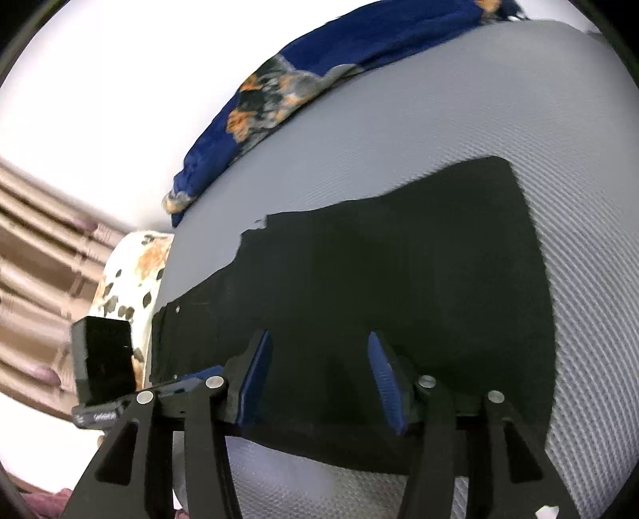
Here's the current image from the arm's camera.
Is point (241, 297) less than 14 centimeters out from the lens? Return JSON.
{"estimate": false}
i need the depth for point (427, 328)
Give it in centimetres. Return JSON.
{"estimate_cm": 14.0}
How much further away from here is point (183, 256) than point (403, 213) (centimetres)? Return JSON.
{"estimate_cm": 35.1}
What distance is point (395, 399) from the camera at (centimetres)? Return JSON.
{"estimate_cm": 7.4}
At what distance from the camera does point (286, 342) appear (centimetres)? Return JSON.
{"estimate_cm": 20.0}
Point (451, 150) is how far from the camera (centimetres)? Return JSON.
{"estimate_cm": 17.4}
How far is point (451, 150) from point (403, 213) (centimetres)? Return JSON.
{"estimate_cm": 7.9}
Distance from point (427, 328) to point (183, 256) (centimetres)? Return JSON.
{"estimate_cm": 55.9}
